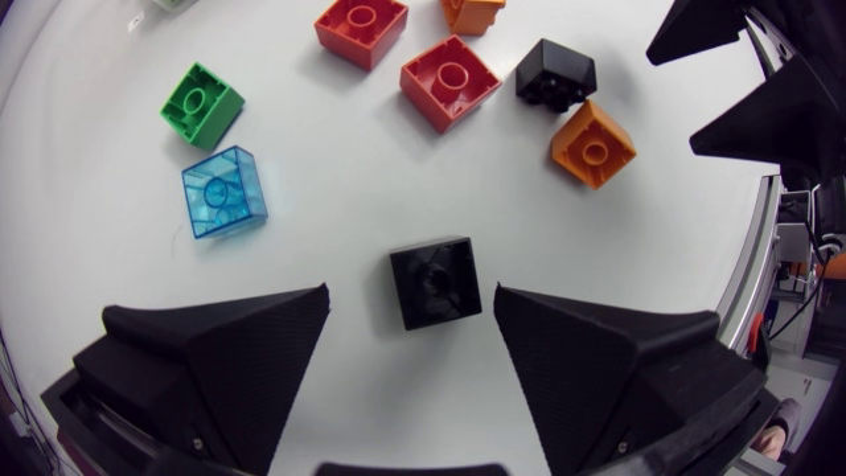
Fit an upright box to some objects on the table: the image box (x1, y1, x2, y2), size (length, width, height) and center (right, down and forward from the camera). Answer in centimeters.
translucent blue toy block: [182, 145, 267, 239], [3.6, 3.4, 2.2], [-8.6, -1.7, 11.2] cm
black toy block: [516, 40, 597, 112], [3.5, 2.7, 3.1], [6.5, -7.6, 12.5] cm
orange toy block: [553, 100, 637, 189], [3.7, 2.5, 3.5], [8.2, -4.1, 12.7] cm
red toy block: [401, 36, 501, 134], [3.8, 3.4, 2.2], [1.1, -6.9, 12.2] cm

